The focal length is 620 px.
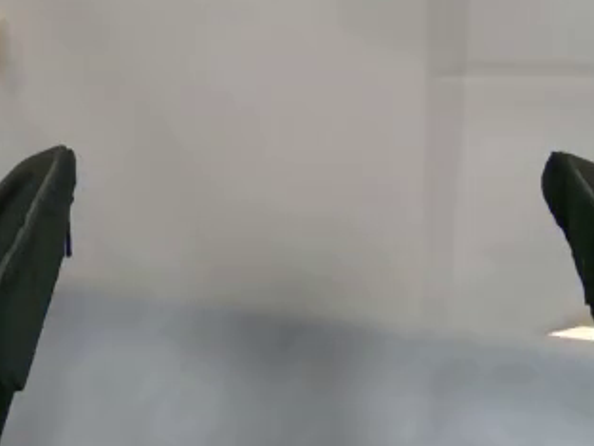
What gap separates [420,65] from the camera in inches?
18.26

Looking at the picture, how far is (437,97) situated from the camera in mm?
486

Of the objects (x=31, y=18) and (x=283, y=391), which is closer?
(x=31, y=18)

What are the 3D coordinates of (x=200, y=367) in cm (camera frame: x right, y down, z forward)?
(-14.7, 21.6, 94.8)

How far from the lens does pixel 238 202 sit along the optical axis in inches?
25.61

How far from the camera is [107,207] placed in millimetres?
709

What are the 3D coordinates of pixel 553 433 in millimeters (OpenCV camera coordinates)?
(328, 269, 833)

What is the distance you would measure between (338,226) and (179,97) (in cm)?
21.8

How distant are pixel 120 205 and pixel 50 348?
418mm

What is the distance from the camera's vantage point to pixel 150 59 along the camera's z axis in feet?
1.655

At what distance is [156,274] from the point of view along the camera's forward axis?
81.9cm

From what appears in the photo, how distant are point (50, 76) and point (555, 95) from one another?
42.3cm

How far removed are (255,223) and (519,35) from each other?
342 mm

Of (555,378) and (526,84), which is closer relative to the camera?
(526,84)

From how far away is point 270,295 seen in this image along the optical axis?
803 millimetres

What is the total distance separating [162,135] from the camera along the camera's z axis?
0.584 metres

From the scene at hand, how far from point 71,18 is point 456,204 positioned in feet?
1.233

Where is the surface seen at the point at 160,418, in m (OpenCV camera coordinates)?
(-0.199, 0.281, 0.909)

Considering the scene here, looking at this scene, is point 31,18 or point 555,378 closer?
point 31,18

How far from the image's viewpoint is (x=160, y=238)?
738 mm

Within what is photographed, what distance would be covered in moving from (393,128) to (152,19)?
0.703ft
